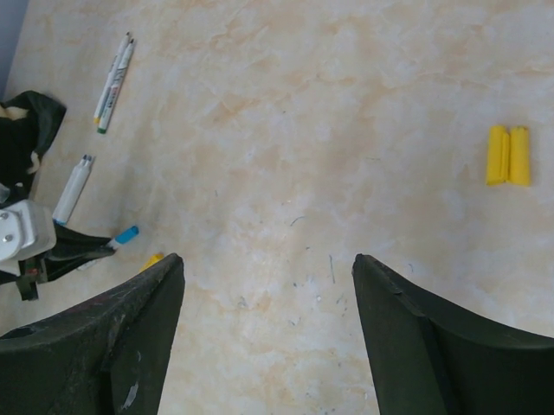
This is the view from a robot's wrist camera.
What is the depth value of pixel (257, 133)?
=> roughly 38.2 centimetres
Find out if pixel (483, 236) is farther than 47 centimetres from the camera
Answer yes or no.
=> no
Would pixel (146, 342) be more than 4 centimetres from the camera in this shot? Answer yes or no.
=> yes
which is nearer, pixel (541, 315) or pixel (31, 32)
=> pixel (541, 315)
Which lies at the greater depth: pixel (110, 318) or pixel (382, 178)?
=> pixel (382, 178)
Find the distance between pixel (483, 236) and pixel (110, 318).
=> roughly 25.8 centimetres
